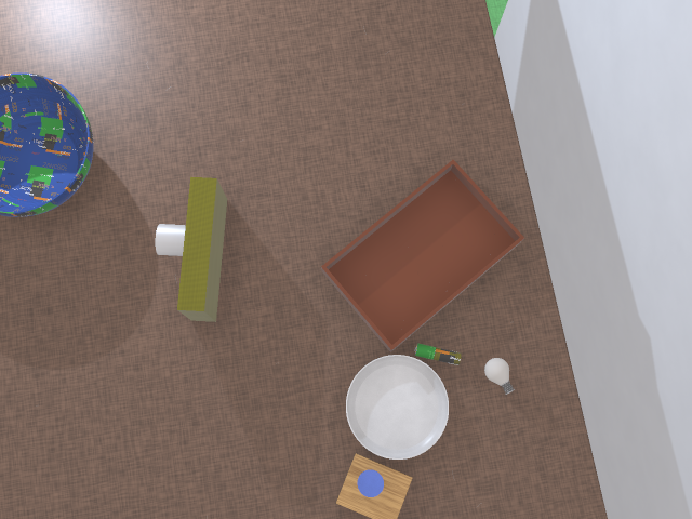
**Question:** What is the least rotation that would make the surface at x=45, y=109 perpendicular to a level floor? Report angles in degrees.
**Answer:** 38

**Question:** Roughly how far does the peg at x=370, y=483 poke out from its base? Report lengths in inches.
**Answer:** 0.6

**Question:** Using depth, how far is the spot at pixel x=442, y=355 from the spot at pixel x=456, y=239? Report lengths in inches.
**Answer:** 5.4

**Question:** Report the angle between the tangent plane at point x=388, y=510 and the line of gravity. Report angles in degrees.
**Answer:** 90

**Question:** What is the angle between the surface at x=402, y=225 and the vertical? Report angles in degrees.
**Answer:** 90

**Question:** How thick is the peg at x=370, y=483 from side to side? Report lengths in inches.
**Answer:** 1.1

